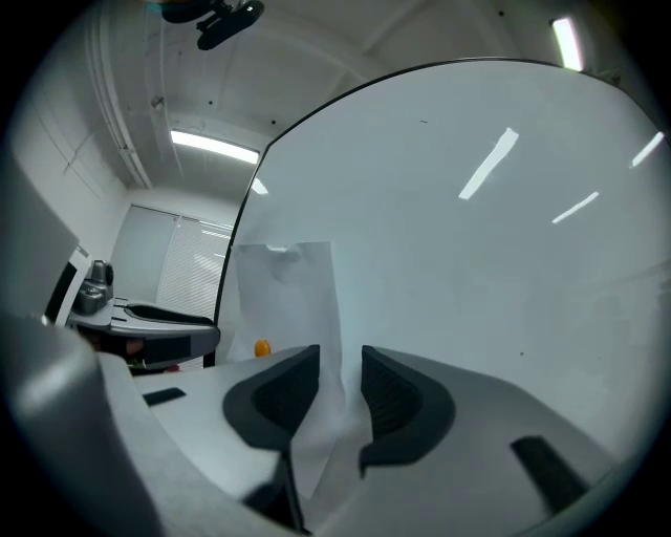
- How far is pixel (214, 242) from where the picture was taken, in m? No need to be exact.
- approx. 2.4 metres
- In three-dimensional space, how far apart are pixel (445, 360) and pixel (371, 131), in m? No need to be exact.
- approx. 0.3 metres
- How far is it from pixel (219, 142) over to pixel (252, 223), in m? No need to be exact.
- approx. 2.2 metres
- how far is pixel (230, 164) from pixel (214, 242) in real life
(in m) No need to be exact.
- approx. 1.6 metres
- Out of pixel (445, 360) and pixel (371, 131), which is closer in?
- pixel (445, 360)
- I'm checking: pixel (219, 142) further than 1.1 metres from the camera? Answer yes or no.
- yes
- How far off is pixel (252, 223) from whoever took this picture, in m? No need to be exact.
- approx. 0.3 metres
